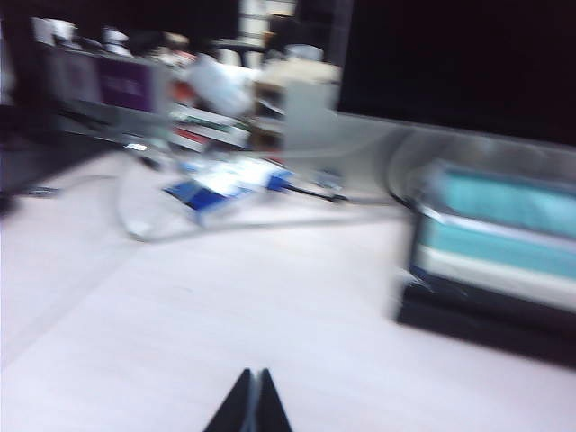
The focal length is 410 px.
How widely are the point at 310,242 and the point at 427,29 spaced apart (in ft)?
0.93

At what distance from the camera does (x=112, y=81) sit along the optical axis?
70.7 cm

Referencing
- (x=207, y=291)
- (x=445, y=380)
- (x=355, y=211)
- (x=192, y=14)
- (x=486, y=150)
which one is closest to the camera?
(x=445, y=380)

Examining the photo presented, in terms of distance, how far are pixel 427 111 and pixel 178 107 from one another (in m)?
0.48

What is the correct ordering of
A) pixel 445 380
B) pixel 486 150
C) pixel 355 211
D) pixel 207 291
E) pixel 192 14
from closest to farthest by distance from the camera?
pixel 445 380 → pixel 207 291 → pixel 486 150 → pixel 355 211 → pixel 192 14

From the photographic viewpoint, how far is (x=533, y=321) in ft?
1.28

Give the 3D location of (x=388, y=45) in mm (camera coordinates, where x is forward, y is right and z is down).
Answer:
(398, 92, -164)

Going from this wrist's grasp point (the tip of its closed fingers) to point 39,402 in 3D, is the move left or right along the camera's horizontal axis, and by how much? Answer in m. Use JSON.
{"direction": "left", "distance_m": 0.198}

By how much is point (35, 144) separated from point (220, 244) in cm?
44.9

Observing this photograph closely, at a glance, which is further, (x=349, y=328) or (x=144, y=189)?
(x=144, y=189)

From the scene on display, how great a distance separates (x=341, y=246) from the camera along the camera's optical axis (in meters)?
0.54

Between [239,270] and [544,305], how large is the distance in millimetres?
320

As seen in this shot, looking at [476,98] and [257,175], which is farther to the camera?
[257,175]

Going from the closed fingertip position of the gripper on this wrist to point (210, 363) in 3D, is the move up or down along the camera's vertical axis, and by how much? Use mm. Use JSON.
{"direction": "down", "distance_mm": 99}

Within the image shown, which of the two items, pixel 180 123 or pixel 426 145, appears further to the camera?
pixel 180 123

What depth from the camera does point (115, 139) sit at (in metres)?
0.76

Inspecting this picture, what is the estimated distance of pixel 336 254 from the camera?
1.725 ft

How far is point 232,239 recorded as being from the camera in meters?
0.54

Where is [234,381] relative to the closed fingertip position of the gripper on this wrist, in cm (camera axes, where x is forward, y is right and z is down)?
(26.4, -4.3, 10.9)

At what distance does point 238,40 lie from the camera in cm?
72.6

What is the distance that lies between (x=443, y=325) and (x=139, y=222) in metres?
0.41

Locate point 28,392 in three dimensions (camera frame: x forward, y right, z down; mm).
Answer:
(339, -220, 148)

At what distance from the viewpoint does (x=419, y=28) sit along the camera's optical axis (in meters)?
0.38

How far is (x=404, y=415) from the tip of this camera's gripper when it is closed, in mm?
297

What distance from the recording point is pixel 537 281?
15.63 inches

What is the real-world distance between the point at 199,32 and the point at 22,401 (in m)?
0.62

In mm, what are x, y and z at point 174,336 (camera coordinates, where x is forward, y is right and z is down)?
(399, -116, 118)
